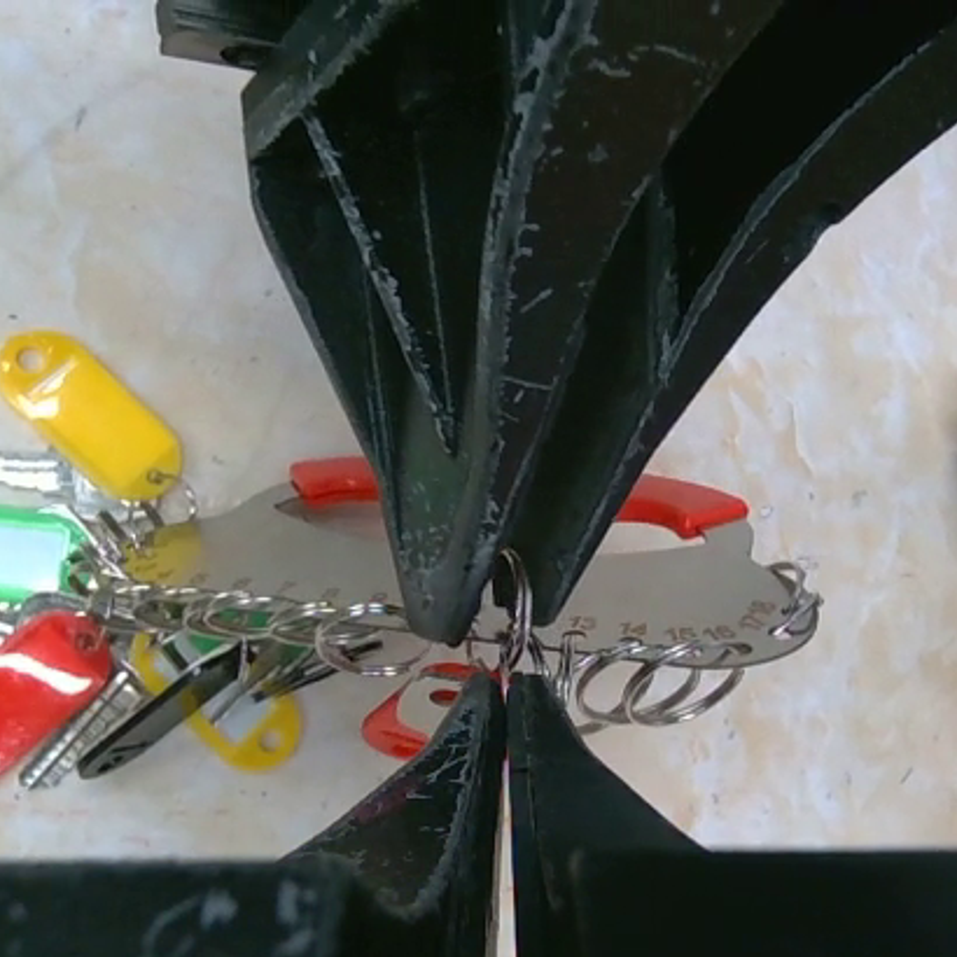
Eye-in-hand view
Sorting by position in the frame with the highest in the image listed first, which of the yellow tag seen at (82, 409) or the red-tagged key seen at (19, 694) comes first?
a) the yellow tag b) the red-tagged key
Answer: a) the yellow tag
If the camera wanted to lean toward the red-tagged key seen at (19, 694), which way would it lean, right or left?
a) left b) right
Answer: a) left
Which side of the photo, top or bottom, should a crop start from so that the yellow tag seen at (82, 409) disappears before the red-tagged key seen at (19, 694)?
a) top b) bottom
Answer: a) top
